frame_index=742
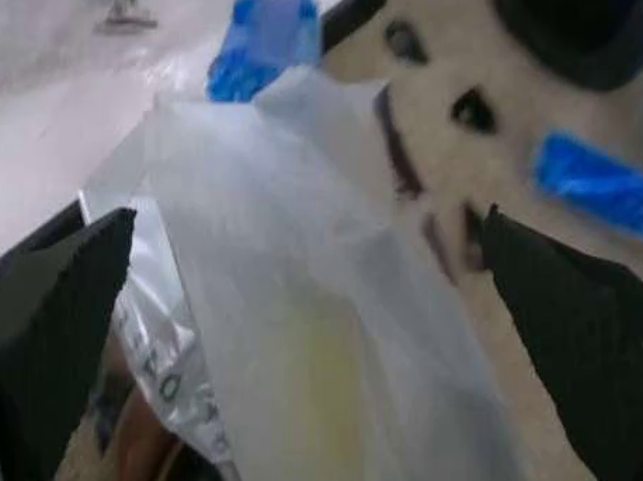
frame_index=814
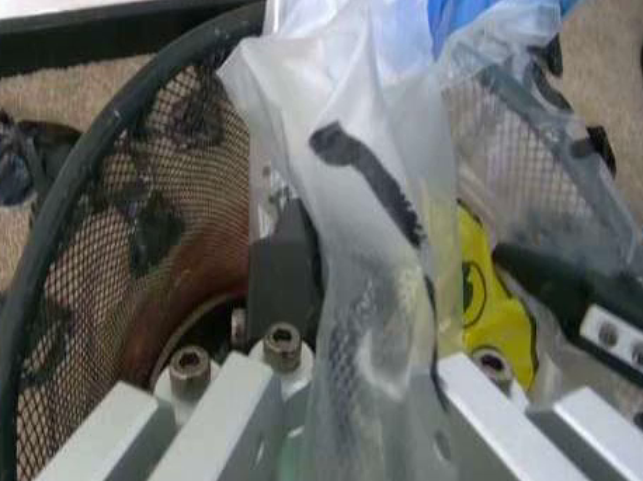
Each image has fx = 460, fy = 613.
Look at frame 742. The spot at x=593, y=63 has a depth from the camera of 64.6 cm.
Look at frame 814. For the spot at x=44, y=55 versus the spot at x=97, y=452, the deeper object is the spot at x=44, y=55.
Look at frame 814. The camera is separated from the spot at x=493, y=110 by 19.3 cm.
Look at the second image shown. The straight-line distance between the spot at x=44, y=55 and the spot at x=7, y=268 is 14.8 cm.
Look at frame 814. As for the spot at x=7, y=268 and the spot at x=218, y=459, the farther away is the spot at x=7, y=268.
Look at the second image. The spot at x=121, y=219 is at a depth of 37.8 cm.
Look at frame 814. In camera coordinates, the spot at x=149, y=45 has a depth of 42.0 cm.
